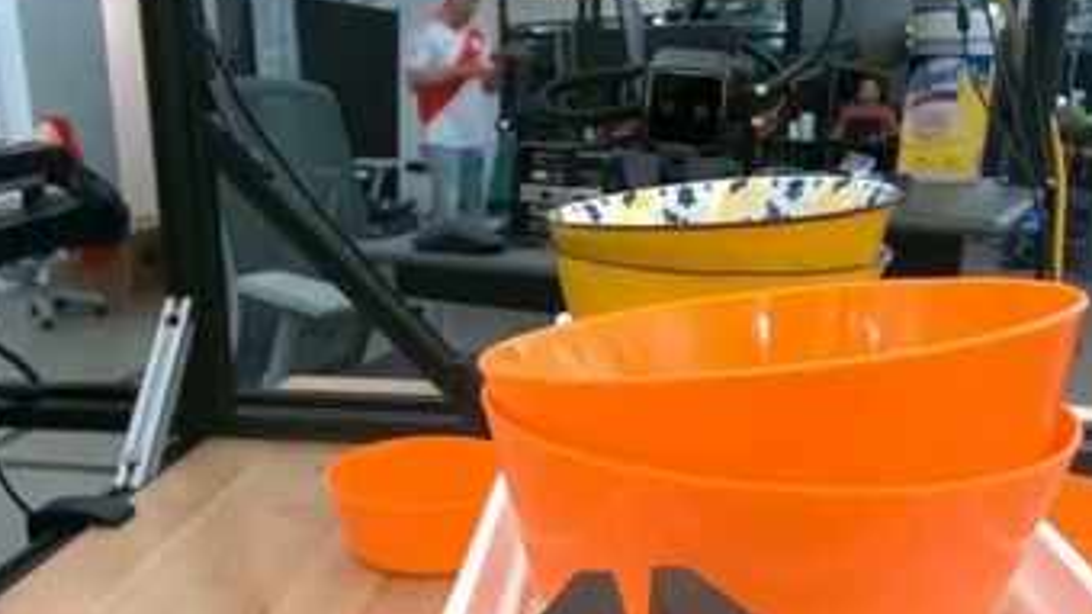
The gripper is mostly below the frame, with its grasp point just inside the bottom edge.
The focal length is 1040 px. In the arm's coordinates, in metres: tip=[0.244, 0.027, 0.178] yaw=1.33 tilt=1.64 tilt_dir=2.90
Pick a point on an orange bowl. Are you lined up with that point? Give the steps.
Orange bowl: at (855, 380)
Spot straight below the gripper: below the image
Offset right in the image ≈ 0.038 m
Offset up in the image ≈ 0.055 m
Image right, in the arm's axes = (cos(yaw), sin(yaw)) = (cos(1.33), sin(1.33)) = (0.238, 0.971)
Image up, in the arm's axes = (-sin(yaw), cos(yaw)) = (-0.971, 0.238)
Move = offset right · image right + offset up · image up = 0.038 · (0.238, 0.971) + 0.055 · (-0.971, 0.238) = (-0.044, 0.050) m
New position = tip + move = (0.244, 0.027) + (-0.044, 0.050) = (0.200, 0.077) m
Distance to move = √((-0.044)² + 0.050²) = 0.067 m
Lined up (within 0.02 m)? 0.067 ≥ 0.02, so no
